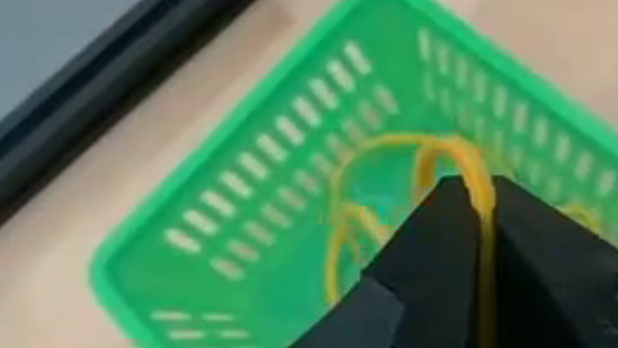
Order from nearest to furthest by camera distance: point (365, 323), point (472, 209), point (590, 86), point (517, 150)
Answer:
point (365, 323) → point (472, 209) → point (517, 150) → point (590, 86)

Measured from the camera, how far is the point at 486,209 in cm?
9.2

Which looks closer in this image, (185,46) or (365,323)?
(365,323)

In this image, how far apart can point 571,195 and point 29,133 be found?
18.1 cm

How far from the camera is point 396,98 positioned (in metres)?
0.237

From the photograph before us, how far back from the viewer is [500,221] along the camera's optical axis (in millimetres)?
87

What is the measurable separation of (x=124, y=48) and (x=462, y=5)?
0.386 ft

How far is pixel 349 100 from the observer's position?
0.744 feet

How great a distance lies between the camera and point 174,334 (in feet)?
0.668

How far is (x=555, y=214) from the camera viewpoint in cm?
8.8

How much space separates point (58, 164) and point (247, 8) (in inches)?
3.38

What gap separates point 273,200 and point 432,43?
0.218ft

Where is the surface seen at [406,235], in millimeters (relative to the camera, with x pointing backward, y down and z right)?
(-84, 7, 11)

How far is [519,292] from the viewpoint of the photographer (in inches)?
3.13

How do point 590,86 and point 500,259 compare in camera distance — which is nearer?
point 500,259

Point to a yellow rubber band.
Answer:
(484, 197)

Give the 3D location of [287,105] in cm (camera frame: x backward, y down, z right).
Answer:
(-21.1, -1.9, -0.5)

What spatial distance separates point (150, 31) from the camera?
269 mm
